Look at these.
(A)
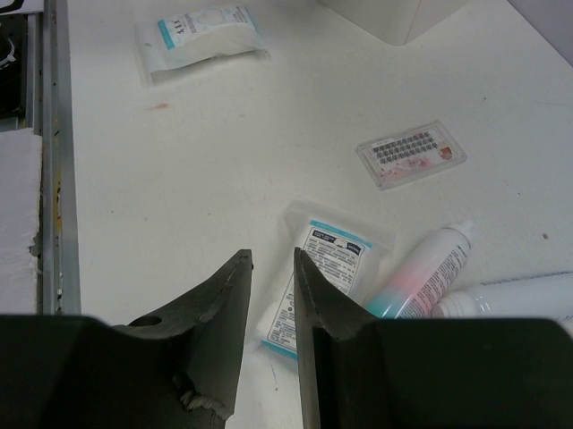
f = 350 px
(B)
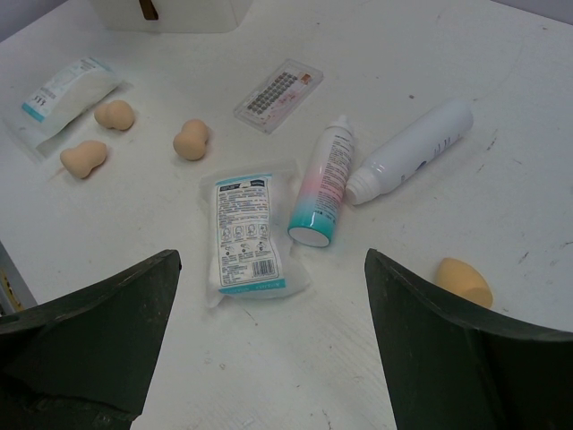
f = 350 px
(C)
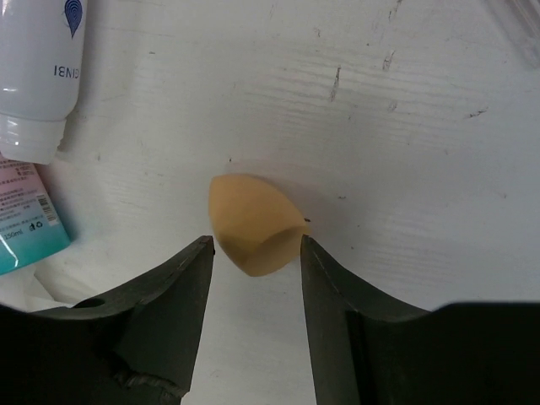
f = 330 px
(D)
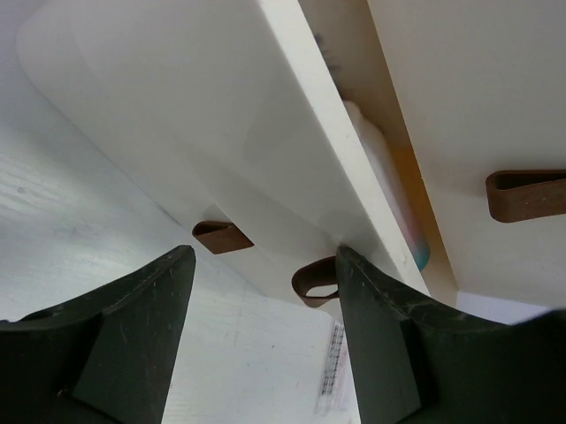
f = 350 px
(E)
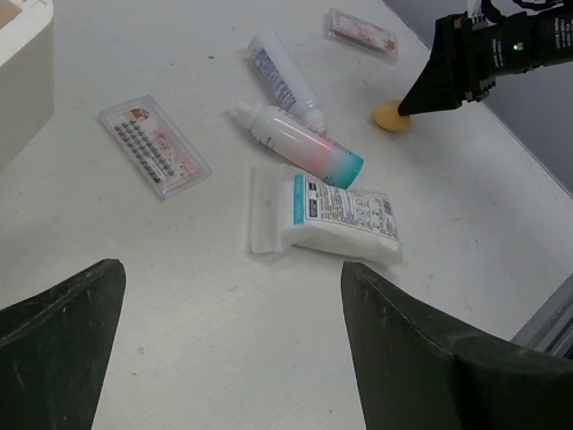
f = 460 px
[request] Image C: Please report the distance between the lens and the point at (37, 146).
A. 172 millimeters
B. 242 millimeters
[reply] A.
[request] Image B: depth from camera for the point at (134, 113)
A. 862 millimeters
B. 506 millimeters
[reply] B.
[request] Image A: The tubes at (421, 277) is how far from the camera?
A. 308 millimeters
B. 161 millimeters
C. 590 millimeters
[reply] A.
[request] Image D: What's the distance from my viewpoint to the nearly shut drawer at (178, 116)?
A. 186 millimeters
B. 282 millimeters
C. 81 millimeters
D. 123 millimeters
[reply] D.
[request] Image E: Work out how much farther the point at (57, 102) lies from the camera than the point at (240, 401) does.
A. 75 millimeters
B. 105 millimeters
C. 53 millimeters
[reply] A.
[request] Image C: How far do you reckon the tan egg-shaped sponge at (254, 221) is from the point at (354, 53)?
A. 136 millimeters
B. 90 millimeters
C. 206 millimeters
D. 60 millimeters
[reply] B.
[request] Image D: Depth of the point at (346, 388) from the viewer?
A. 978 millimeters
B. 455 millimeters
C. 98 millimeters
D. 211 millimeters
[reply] B.
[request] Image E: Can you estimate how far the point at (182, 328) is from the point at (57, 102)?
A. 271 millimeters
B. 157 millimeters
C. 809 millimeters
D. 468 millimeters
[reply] A.
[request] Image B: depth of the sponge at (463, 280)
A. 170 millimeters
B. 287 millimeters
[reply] B.
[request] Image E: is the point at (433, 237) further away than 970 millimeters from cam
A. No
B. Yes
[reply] A.
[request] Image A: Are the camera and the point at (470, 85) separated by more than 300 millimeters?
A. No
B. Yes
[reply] B.
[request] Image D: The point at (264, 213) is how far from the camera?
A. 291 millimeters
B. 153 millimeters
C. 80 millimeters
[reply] B.
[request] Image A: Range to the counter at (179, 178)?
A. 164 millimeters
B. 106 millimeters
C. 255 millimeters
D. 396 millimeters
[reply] D.
